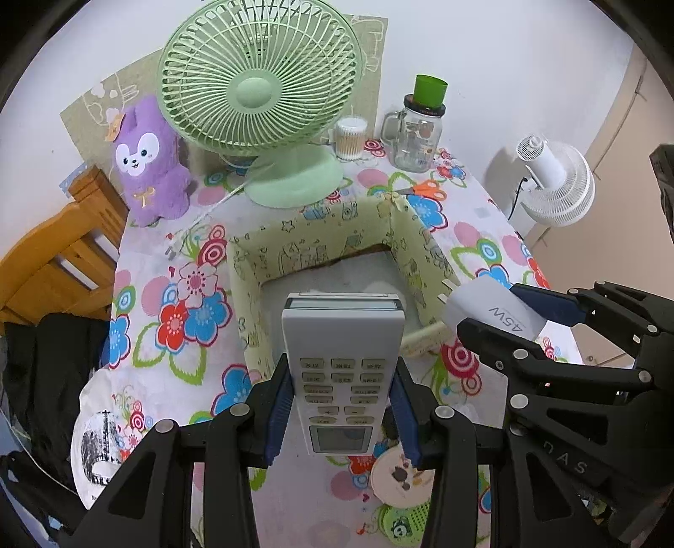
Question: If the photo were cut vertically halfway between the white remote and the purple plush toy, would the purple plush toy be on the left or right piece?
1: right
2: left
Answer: 2

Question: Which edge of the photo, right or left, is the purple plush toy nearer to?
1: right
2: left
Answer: 2

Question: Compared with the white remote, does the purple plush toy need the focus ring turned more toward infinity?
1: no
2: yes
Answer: 2

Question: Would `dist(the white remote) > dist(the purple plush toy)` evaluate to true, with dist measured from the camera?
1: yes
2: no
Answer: 2

